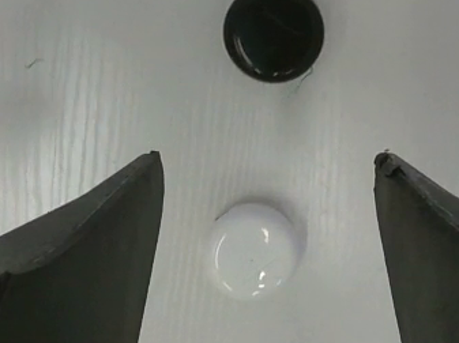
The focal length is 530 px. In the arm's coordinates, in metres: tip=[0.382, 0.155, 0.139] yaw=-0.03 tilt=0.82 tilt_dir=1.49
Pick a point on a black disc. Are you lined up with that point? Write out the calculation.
Black disc: pixel (273, 26)
Where the gripper would land if lowered straight down: (256, 119)
Gap right in the picture ≈ 0.008 m
Gap up in the picture ≈ 0.046 m
Picture right, in the arm's axes = (cos(yaw), sin(yaw)) = (cos(-0.03), sin(-0.03)) = (1.000, -0.030)
Picture up, in the arm's axes = (-sin(yaw), cos(yaw)) = (0.030, 1.000)
Move = gap right · picture right + gap up · picture up = 0.008 · (1.000, -0.030) + 0.046 · (0.030, 1.000) = (0.009, 0.046) m
Goal = tip + move = (0.382, 0.155) + (0.009, 0.046) = (0.391, 0.201) m
Distance to move = √(0.009² + 0.046²) = 0.047 m
Lined up (within 0.02 m)? 0.047 ≥ 0.02, so no
